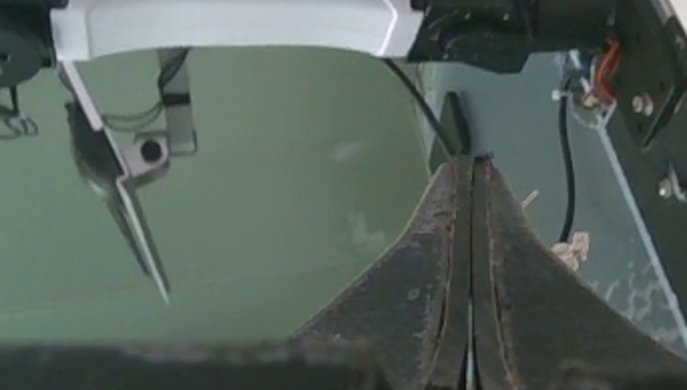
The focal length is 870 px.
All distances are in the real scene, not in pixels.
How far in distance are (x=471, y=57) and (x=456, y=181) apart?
15.90 inches

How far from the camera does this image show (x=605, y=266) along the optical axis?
61.4 centimetres

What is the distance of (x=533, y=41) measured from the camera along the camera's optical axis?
20.52 inches

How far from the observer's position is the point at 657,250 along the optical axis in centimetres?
53.6

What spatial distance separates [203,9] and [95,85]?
1.660 ft

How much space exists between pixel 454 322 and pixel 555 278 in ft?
0.054

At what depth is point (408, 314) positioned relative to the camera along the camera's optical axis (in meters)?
0.085

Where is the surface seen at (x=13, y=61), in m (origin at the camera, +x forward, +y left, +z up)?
(0.441, 0.157, 0.066)

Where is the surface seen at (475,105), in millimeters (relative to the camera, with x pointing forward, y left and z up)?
(883, -136, 92)

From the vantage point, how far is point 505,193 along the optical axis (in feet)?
0.407

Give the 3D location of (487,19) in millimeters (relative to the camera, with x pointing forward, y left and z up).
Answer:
(499, -85, 103)

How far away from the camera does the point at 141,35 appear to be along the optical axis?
0.466m

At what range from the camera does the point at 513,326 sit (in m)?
0.080

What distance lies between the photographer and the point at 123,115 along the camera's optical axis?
3.104 feet

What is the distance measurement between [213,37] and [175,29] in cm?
2.1

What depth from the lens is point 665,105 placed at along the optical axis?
0.493 metres

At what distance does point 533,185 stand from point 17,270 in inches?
43.28

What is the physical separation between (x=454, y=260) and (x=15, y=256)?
156.7 centimetres
